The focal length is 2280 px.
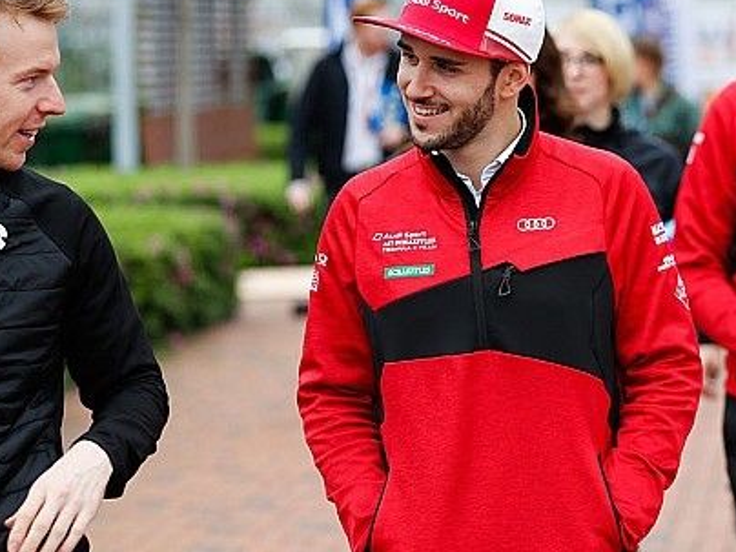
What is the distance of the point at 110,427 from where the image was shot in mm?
3804

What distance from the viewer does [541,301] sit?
377 cm

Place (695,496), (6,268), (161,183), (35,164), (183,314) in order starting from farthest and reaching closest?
(35,164), (161,183), (183,314), (695,496), (6,268)

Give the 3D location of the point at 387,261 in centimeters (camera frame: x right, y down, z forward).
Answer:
(3, -2, 384)

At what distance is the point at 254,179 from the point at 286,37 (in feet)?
138

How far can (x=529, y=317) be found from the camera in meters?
3.76

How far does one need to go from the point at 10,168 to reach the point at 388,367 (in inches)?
27.8

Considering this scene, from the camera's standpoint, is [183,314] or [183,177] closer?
[183,314]

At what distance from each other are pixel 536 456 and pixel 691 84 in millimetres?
32654

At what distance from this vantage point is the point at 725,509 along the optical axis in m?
9.82

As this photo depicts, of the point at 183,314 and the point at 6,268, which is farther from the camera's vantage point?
the point at 183,314

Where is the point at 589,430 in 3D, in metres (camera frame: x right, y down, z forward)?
(0.37, 0.26, 3.78)

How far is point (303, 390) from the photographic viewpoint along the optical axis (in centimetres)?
401

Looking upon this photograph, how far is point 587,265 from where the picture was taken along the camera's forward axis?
12.6ft

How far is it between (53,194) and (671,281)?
107 centimetres

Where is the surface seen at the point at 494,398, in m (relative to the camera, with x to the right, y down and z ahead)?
(0.21, 0.20, 3.75)

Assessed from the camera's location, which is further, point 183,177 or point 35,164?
point 35,164

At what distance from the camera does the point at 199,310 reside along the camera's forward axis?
50.9 ft

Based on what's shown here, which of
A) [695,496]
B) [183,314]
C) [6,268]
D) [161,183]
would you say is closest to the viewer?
[6,268]

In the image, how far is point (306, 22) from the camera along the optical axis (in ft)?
209

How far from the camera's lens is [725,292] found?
534 centimetres

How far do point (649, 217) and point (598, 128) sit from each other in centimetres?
270

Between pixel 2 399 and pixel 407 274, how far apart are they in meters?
0.69
